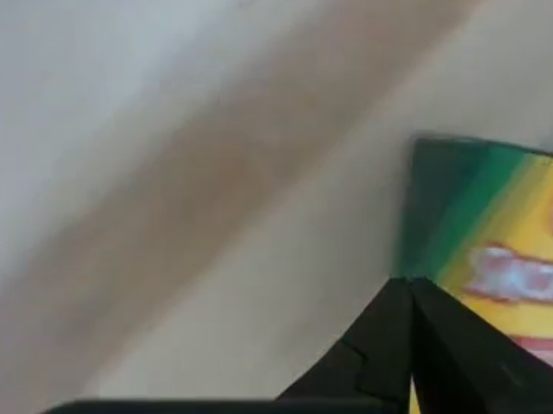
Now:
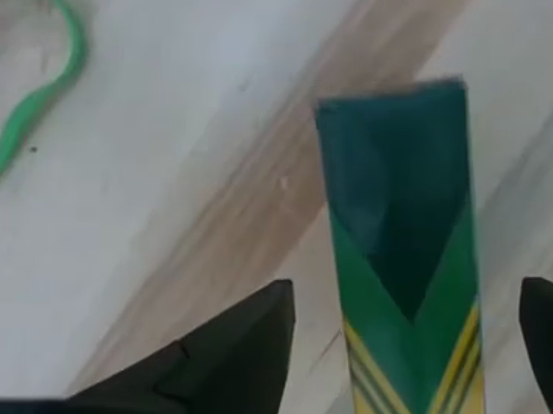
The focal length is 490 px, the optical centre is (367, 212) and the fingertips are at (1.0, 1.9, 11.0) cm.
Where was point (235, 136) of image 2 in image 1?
[226, 60]
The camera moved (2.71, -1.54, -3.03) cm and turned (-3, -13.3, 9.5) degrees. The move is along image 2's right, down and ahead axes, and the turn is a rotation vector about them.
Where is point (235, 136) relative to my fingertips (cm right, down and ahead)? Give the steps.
Match in image 1: (226, 60)
Lens distortion: small
Corrected for the turn = (226, 60) rotated by (3, 13.3, -9.5) degrees = (317, 54)
Parallax in x = 317 − 235 = 82 px
Pixels from centre = 317 − 367 = -50 px
Depth = (focal length × move right − pixels from centre × move ahead) ÷ parallax = (490 × 2.71 − (-50) × (-3.03)) ÷ 82 = (1327.9 − 151.5) ÷ 82 = 1176.4 ÷ 82 = 14.3 cm
Right of the camera = (x − centre x) × depth ÷ focal length = (235 − 367) × 14.3 ÷ 490 = -3.9 cm
Down from the camera = (y − centre y) × depth ÷ focal length = (136 − 212) × 14.3 ÷ 490 = -2.2 cm
From the fingertips = (right, down, depth) − fingertips = (-3.9, -2.2, 14.3) − (1.0, 1.9, 11.0) = (-4.9, -4.1, 3.3) cm
Is that point where the fingertips would close? no
